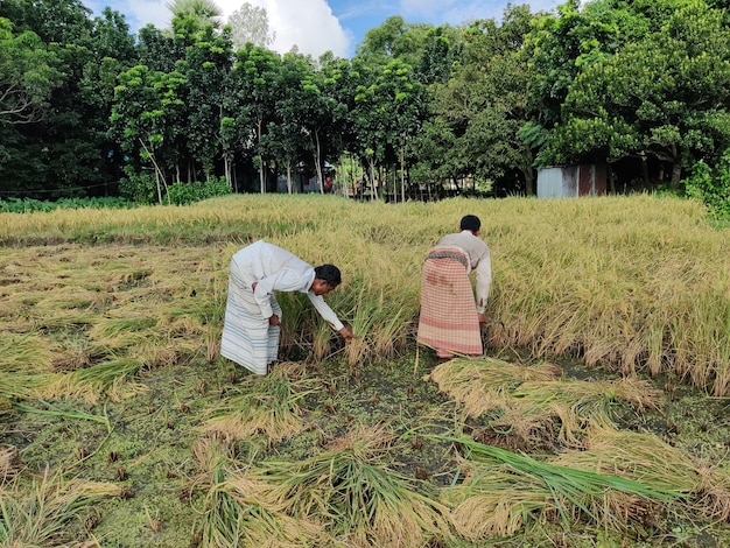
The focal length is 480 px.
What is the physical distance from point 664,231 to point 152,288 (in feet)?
16.8

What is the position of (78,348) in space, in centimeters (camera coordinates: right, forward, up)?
(-185, 308, -48)

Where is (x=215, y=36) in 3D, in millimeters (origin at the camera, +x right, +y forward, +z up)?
(-5040, 16062, 7981)

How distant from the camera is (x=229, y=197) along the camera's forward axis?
554 inches

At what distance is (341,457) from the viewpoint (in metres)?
1.93

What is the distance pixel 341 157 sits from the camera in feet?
63.8

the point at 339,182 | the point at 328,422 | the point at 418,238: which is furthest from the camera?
the point at 339,182

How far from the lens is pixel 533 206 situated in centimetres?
766

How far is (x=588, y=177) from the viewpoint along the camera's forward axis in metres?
11.8

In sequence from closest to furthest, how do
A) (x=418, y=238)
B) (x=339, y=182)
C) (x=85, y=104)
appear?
(x=418, y=238), (x=85, y=104), (x=339, y=182)

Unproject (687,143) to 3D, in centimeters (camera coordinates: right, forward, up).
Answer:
(622, 921, 251)

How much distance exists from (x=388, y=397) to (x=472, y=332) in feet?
2.21

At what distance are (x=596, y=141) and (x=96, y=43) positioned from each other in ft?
54.9

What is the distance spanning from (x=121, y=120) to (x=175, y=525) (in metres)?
16.6

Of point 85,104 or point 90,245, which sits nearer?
point 90,245

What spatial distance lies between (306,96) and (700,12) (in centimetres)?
1087

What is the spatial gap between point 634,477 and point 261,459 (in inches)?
58.1

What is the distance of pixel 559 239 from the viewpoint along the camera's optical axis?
15.4ft

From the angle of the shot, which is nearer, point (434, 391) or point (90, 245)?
point (434, 391)

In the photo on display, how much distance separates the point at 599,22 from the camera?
10.9 m

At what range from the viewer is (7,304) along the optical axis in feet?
12.6

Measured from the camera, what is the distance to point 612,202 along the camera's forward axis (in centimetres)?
736

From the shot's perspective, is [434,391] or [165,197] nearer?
[434,391]
